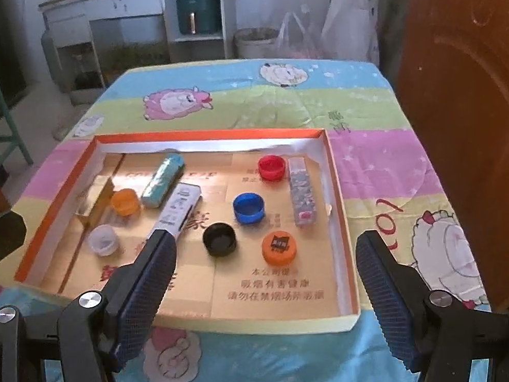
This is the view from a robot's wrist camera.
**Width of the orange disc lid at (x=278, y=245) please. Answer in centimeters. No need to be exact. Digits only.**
3

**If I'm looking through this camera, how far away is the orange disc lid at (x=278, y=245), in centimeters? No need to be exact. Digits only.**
26

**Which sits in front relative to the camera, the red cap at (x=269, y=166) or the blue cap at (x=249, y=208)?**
blue cap

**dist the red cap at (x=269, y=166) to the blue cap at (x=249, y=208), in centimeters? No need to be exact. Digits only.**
7

